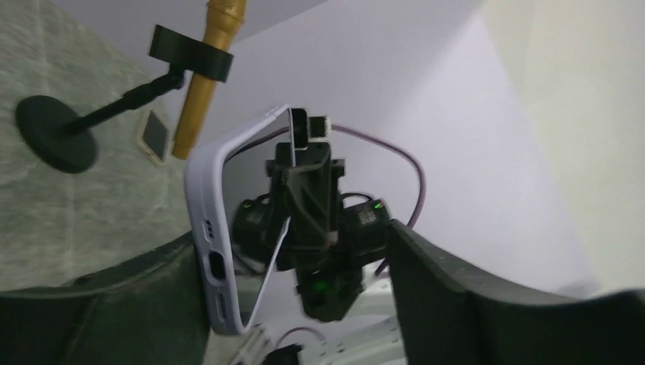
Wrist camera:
Prompt: How far does the camera sit from the surface at [65, 109]? No need to be exact. Use a full sentence.
Response: The distance from the camera to the surface at [65, 109] is 45 centimeters.

Prompt: Could you estimate how far the surface at [427, 149] is from the camera? No need to be exact. Use a full sentence.
Response: By my estimate, the surface at [427, 149] is 86 centimeters from the camera.

Prompt: Need to know the nearer one: the surface at [42, 68] or the surface at [544, 73]. Use a full sentence.
Response: For the surface at [42, 68] versus the surface at [544, 73], closer to the camera is the surface at [42, 68].

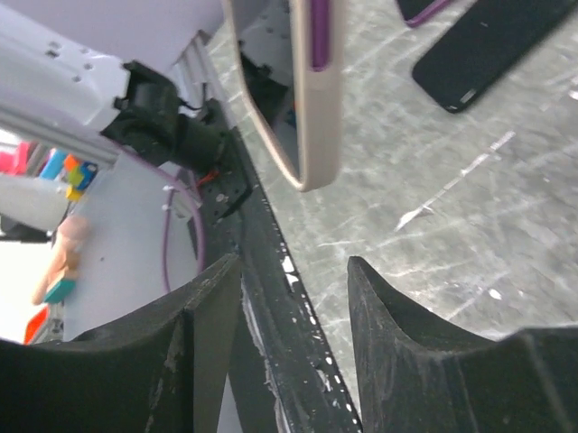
Prompt: How far does the camera sit from the surface at [275, 287]? No need to be exact. Use a full sentence.
Response: The distance from the camera to the surface at [275, 287] is 39 centimeters.

Prompt: Could you estimate how far the surface at [268, 280] is from the camera? No need to be exact. Use a full sentence.
Response: By my estimate, the surface at [268, 280] is 39 centimeters from the camera.

Prompt: Need to know the nearer one: the surface at [153, 218] or the surface at [267, 366]. Use a full sentence.
Response: For the surface at [153, 218] versus the surface at [267, 366], closer to the camera is the surface at [267, 366].

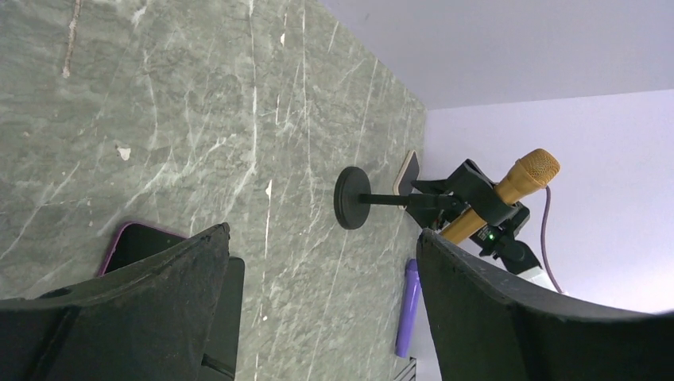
Prompt: How far does the camera sit from the surface at [244, 173]? No need to be exact. Use a full sentence.
Response: The distance from the camera to the surface at [244, 173] is 39 centimeters.

Prompt: Could you estimate how far the surface at [602, 49] is from the camera? No need to be exact. Use a full sentence.
Response: By my estimate, the surface at [602, 49] is 60 centimeters from the camera.

Prompt: Need to know the nearer one: the surface at [471, 329] or the surface at [555, 74]. Use a full sentence.
Response: For the surface at [471, 329] versus the surface at [555, 74], closer to the camera is the surface at [471, 329].

